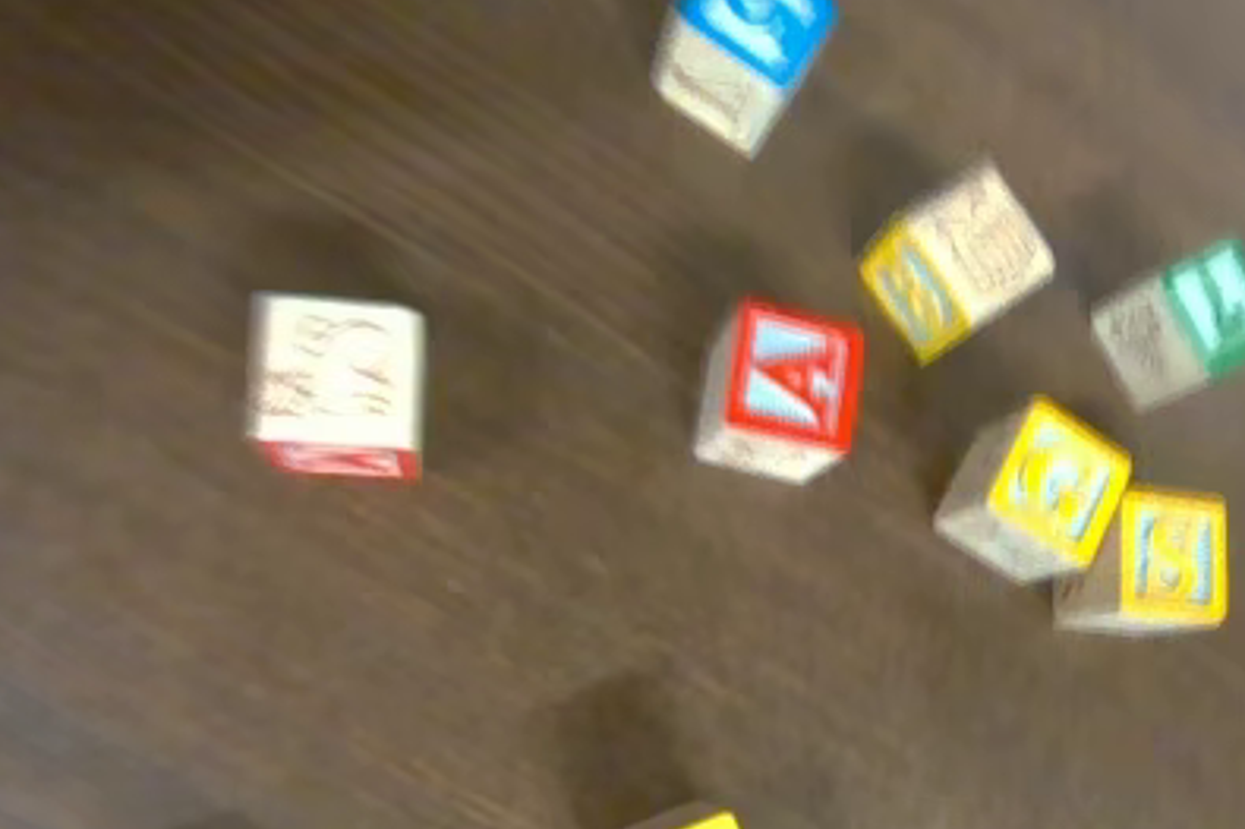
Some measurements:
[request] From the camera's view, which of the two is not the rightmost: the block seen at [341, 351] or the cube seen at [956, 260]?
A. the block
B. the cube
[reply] A
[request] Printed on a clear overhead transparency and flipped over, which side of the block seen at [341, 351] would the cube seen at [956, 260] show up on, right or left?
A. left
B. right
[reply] A
